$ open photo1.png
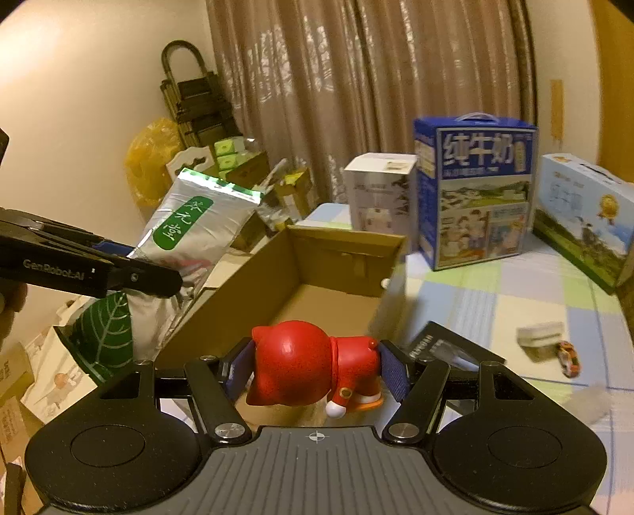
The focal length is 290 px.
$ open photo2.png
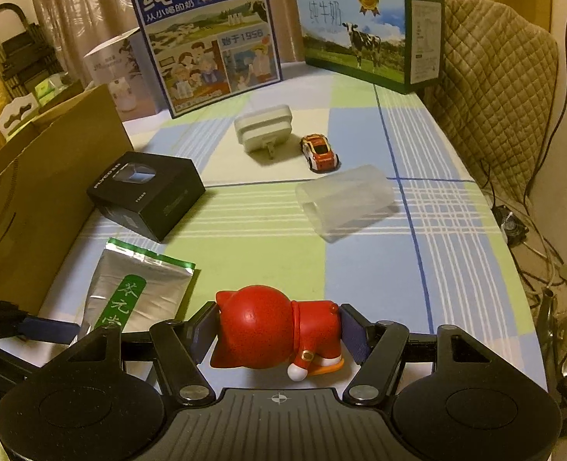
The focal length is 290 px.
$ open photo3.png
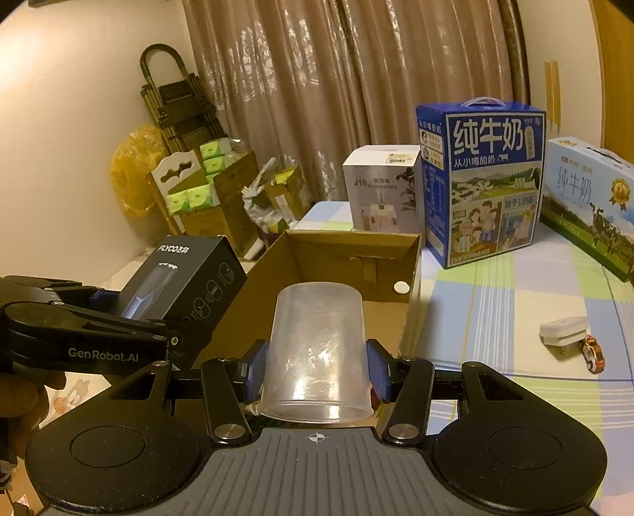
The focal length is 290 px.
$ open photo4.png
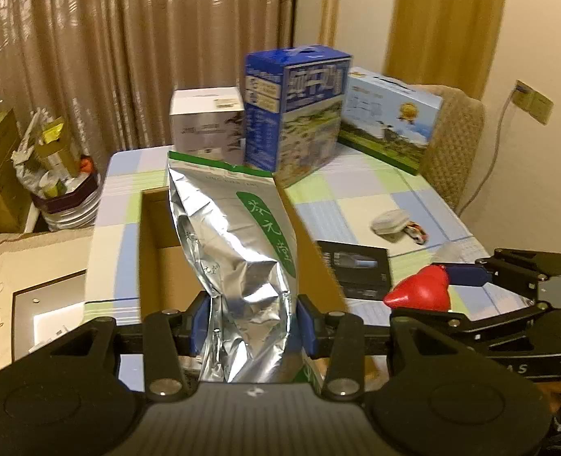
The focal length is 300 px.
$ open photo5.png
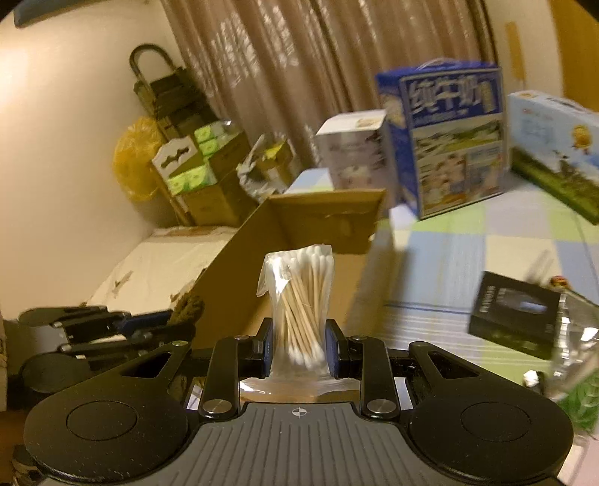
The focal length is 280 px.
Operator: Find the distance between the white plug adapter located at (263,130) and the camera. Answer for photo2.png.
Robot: 11.7 inches
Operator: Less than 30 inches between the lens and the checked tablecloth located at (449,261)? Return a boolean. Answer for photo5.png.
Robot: true
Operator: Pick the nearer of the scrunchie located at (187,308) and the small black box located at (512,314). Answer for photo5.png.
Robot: the scrunchie
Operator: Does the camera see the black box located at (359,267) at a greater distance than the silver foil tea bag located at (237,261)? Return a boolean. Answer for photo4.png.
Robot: true
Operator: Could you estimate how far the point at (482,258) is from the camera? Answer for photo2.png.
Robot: 7.8 inches
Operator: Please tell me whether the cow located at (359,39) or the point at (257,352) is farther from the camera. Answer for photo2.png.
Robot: the cow located at (359,39)
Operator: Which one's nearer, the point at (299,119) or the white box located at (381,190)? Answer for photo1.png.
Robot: the white box located at (381,190)
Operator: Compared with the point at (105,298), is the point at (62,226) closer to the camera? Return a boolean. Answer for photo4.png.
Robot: false
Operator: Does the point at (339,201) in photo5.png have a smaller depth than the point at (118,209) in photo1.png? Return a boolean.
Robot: true
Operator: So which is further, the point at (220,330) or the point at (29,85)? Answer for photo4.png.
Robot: the point at (29,85)
